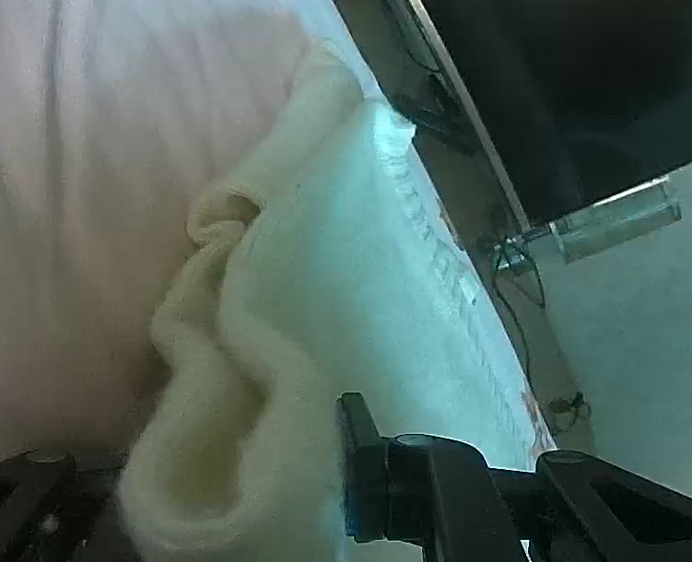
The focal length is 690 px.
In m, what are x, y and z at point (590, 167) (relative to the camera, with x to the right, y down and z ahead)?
(0.300, -0.135, 0.793)

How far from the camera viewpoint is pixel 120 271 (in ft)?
0.39

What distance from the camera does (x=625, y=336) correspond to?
1145 millimetres

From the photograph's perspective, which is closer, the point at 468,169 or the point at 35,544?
the point at 35,544

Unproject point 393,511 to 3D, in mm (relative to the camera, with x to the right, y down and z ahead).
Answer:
(8, 35, 100)

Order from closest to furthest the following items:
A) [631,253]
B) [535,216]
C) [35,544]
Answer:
[35,544] < [535,216] < [631,253]

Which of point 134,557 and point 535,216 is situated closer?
point 134,557

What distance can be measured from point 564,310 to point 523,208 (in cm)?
37.7

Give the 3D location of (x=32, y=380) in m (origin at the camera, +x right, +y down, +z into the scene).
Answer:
(-0.048, 0.016, 0.097)

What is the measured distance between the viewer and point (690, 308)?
1.10 m

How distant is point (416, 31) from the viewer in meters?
0.78

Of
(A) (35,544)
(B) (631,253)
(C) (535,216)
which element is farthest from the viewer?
(B) (631,253)

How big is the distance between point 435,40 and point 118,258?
0.72m

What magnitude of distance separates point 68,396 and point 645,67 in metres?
0.78

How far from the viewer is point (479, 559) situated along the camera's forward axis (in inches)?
2.78

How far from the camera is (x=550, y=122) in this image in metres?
0.78

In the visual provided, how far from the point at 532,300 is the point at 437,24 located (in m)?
0.48

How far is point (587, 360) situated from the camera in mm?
1180

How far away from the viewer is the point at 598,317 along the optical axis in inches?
44.97

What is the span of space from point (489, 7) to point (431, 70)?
4.65 inches

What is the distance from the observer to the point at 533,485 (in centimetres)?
9.5

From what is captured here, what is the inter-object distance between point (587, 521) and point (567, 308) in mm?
1128
